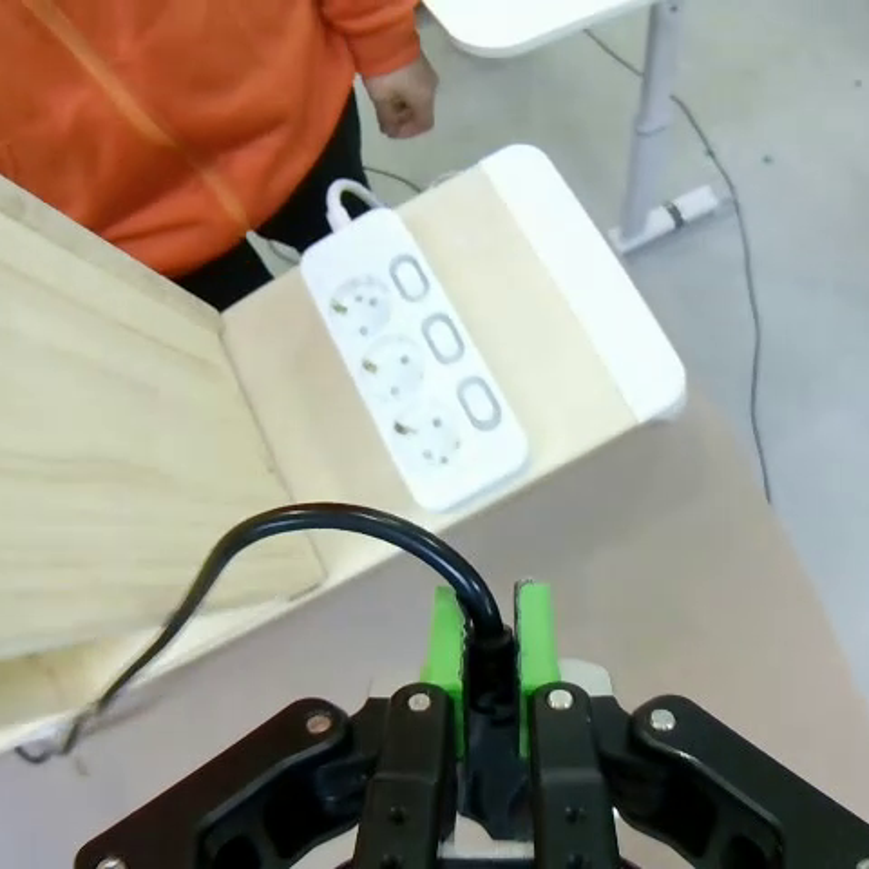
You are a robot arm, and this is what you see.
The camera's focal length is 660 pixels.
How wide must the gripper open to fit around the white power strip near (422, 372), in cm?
Around 6.7 centimetres.
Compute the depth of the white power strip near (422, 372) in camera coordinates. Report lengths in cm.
Around 35.7 centimetres.
